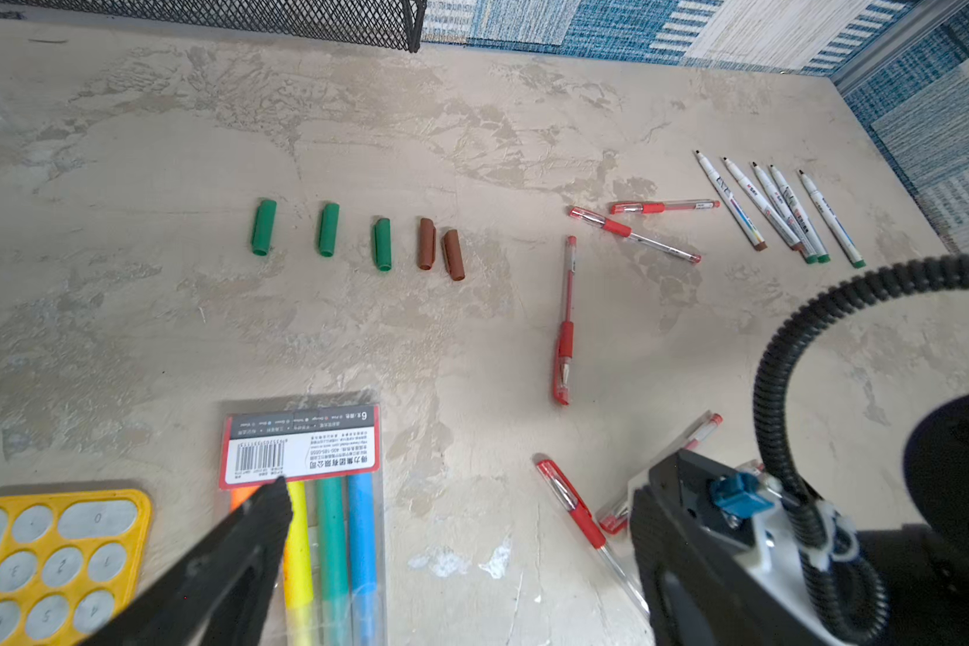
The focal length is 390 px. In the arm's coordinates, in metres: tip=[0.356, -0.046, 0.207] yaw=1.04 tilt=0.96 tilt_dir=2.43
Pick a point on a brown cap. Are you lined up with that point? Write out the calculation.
Brown cap: pixel (452, 252)
Spot straight below the gripper: (393, 502)
Gap right in the picture ≈ 0.034 m
Gap up in the picture ≈ 0.177 m
Picture right, in the arm's axes = (cos(yaw), sin(yaw)) = (cos(1.04), sin(1.04)) = (0.506, 0.862)
Picture up, in the arm's axes = (-sin(yaw), cos(yaw)) = (-0.862, 0.506)
Move = gap right * picture right + gap up * picture up = 0.034 * (0.506, 0.862) + 0.177 * (-0.862, 0.506) = (-0.135, 0.119) m
Goal = tip + move = (0.356, -0.046) + (-0.135, 0.119) = (0.221, 0.073) m
Length of the move = sqrt((-0.135)^2 + 0.119^2) = 0.180 m
Lined up (within 0.02 m)? 0.180 >= 0.02, so no
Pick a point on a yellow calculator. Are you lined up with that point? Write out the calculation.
Yellow calculator: pixel (43, 559)
Spot straight below the gripper: (393, 502)
Gap right in the picture ≈ -0.176 m
Gap up in the picture ≈ -0.024 m
Picture right, in the arm's axes = (cos(yaw), sin(yaw)) = (cos(1.04), sin(1.04)) = (0.506, 0.862)
Picture up, in the arm's axes = (-sin(yaw), cos(yaw)) = (-0.862, 0.506)
Move = gap right * picture right + gap up * picture up = -0.176 * (0.506, 0.862) + (-0.024) * (-0.862, 0.506) = (-0.068, -0.164) m
Goal = tip + move = (0.356, -0.046) + (-0.068, -0.164) = (0.288, -0.210) m
Length of the move = sqrt((-0.068)^2 + (-0.164)^2) = 0.178 m
Lined up (within 0.02 m)? 0.178 >= 0.02, so no
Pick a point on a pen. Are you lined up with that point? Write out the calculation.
Pen: pixel (616, 227)
Spot straight below the gripper: (393, 502)
Gap right in the picture ≈ 0.202 m
Gap up in the picture ≈ 0.227 m
Picture right, in the arm's axes = (cos(yaw), sin(yaw)) = (cos(1.04), sin(1.04)) = (0.506, 0.862)
Picture up, in the arm's axes = (-sin(yaw), cos(yaw)) = (-0.862, 0.506)
Move = gap right * picture right + gap up * picture up = 0.202 * (0.506, 0.862) + 0.227 * (-0.862, 0.506) = (-0.093, 0.289) m
Goal = tip + move = (0.356, -0.046) + (-0.093, 0.289) = (0.263, 0.243) m
Length of the move = sqrt((-0.093)^2 + 0.289^2) = 0.304 m
Lined up (within 0.02 m)? 0.304 >= 0.02, so no
